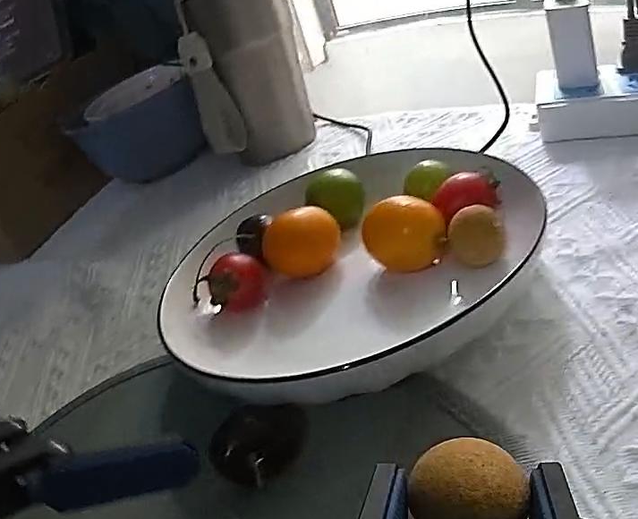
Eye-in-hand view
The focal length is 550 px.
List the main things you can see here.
fruit, white dish, blue bowl, tablecloth, power strip, cable, gripper
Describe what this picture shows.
A gripper holds a round brown object near a white dish of colorful fruit on a table with a white textured cloth, with a blue bowl and a power strip in the background.
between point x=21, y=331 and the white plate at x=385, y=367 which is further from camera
Point x=21, y=331.
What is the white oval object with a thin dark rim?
It is a shallow dish or plate.
